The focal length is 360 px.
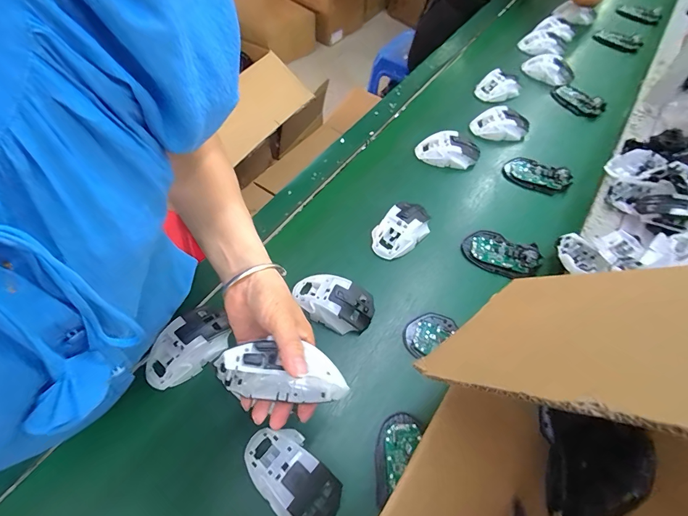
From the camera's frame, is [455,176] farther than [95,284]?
Yes

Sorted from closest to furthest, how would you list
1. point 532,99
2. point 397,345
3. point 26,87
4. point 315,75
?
point 26,87, point 397,345, point 532,99, point 315,75

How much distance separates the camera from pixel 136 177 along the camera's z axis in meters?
0.222

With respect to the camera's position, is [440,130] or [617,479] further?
[440,130]

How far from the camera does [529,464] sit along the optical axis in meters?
0.371

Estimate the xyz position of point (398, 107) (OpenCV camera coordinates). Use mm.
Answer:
(115, -319, 762)

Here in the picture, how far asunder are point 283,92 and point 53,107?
0.952 metres

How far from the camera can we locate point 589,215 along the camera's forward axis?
2.038ft

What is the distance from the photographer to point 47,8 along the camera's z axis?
0.502 ft

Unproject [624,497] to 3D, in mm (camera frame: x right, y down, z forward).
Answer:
(269, 230, 343)

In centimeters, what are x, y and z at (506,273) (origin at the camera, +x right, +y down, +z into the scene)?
(24.5, 2.3, 54.1)

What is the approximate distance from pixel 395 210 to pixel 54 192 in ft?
1.470

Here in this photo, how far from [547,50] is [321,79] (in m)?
1.527

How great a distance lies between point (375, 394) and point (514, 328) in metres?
0.184

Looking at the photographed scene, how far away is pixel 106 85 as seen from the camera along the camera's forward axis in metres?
0.183

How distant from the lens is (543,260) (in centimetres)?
55.8

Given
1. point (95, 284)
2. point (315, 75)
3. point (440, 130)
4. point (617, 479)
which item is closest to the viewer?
point (95, 284)

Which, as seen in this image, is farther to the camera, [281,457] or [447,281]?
[447,281]

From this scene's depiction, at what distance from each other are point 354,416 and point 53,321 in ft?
1.083

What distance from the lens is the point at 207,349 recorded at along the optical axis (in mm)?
451

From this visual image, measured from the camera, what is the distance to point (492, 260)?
0.553 meters

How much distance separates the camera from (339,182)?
2.219 ft

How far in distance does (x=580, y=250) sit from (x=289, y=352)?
0.482 m
